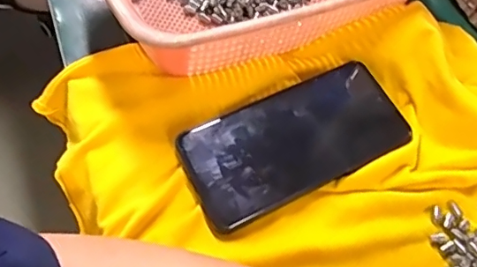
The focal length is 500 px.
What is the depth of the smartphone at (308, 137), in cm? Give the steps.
Edge pixels: (193, 191), (387, 95)
Physical span parallel to the image plane ≈ 15.6 cm
Span in the image = sqrt((387 - 193)^2 + (191 - 95)^2) = 216 px
Depth = focal length * physical span / span in the image = 500 * 15.6 / 216 = 36.1 cm
